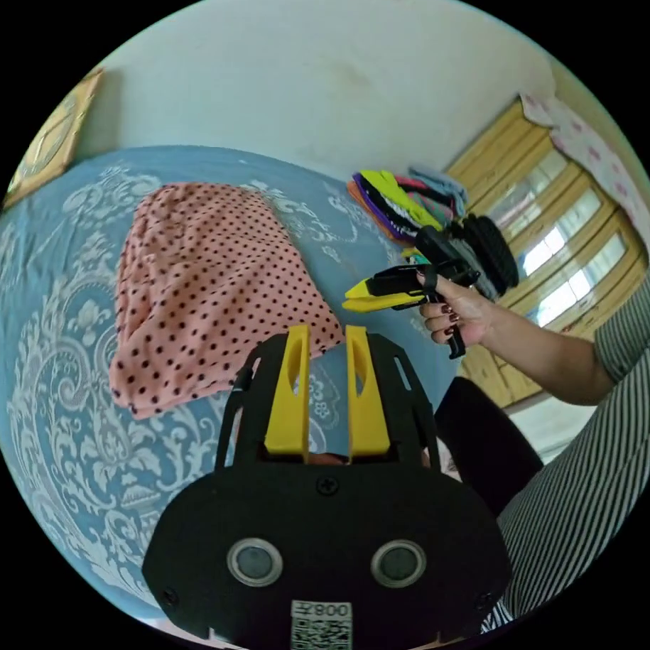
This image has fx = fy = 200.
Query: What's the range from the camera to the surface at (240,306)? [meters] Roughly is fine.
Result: 0.29 meters
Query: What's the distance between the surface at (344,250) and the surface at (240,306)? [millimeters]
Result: 438 millimeters
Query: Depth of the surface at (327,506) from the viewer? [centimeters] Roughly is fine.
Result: 4 centimeters
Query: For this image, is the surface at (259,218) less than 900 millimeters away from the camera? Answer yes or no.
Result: Yes
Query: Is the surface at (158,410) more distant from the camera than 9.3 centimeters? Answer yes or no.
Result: Yes
